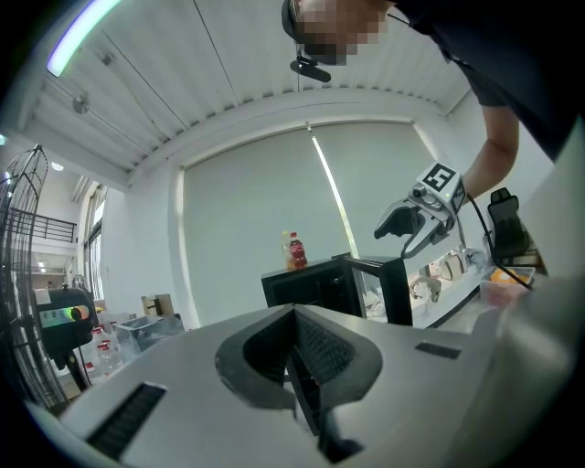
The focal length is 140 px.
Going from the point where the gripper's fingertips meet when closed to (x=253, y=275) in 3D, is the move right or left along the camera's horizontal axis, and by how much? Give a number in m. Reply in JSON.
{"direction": "left", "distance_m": 0.348}

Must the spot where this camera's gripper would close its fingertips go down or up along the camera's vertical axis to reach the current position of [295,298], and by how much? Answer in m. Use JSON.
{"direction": "down", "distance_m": 0.187}

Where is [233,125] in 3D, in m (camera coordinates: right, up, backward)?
(-0.663, 1.323, -1.323)

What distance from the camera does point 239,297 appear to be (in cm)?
126.0

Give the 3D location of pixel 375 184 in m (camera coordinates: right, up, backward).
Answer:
(0.923, 0.560, -1.293)

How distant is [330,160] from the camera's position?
1.370 m

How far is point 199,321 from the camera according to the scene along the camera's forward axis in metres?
1.251

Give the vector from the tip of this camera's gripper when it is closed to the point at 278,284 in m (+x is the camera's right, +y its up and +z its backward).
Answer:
(-0.049, -0.131, -0.399)

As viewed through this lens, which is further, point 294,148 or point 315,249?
point 294,148

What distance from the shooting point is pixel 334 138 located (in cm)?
140.8

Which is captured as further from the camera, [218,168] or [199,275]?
[218,168]

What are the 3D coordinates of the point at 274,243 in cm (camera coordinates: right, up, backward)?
(-13.7, -7.0, -129.9)

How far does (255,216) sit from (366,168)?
131.8cm

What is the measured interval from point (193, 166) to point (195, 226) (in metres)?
0.867

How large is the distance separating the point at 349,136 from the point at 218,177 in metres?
1.656

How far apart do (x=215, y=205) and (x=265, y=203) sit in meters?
0.585

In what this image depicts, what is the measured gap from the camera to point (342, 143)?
1391mm

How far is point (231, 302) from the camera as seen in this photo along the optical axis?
4.132 ft

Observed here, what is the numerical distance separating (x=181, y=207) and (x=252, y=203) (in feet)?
3.157

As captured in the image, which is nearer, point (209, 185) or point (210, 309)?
point (210, 309)

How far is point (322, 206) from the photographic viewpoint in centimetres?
130.9

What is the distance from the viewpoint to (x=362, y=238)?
123.6 centimetres

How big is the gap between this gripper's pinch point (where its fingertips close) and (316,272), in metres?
0.447

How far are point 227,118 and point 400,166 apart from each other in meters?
2.145

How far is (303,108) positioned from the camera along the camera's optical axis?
1.288m
